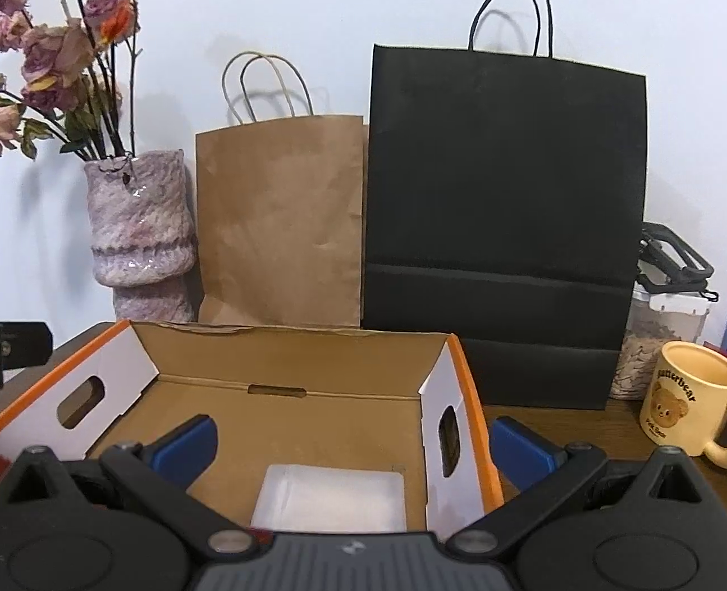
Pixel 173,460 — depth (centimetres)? That's 9.5 centimetres.
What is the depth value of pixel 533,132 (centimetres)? It's 31.4 centimetres away.
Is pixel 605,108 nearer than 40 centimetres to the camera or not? Yes.
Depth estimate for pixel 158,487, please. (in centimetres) Around 6.6 centimetres.
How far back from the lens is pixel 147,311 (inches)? Estimated at 17.4 inches.
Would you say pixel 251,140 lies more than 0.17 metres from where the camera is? Yes.
